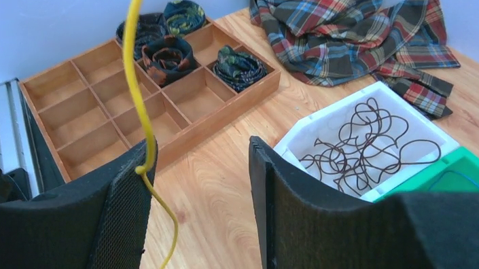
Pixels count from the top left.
Of the green bin at column 460, row 171 and the white bin at column 324, row 117, which do my fingertips lie closer to?

the white bin

With 12 centimetres more along my pointing direction, would I still be short of the wooden tray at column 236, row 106?

yep

The wooden tray is on the left or the right of the end effector?

right

